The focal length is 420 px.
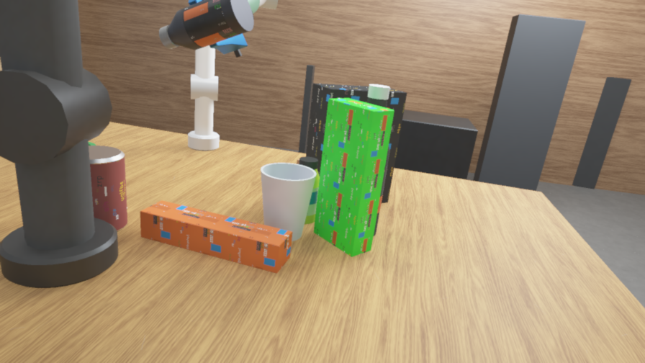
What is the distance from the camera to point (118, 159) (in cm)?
55.8

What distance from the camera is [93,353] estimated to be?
1.237 ft

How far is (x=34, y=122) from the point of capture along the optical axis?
40.3 cm

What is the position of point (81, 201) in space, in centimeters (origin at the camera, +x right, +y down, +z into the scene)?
(-27.0, 2.2, 47.1)

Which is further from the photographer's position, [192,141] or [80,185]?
[192,141]

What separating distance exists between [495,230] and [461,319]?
0.31 metres

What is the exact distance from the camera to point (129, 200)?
0.69 m

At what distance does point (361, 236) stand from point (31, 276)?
1.292ft

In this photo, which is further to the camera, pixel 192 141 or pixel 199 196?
pixel 192 141

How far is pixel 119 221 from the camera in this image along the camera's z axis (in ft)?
1.91

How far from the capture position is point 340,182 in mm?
592

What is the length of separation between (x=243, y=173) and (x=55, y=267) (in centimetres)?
46.4

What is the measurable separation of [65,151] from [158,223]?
0.544ft

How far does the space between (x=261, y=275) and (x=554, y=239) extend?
20.73 inches

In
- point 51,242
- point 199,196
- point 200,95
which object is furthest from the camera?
point 200,95

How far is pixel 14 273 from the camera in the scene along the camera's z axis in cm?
44.7

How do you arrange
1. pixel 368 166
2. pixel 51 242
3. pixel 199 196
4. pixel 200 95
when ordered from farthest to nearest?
pixel 200 95 → pixel 199 196 → pixel 368 166 → pixel 51 242

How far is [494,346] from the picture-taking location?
17.62 inches

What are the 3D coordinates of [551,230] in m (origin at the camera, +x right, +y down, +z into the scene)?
(0.421, 0.091, 0.773)

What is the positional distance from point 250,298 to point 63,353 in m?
0.18

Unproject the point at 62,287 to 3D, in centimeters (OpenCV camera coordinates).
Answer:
(-28.5, 11.6, 46.1)

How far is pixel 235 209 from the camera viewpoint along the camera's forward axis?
70.5cm
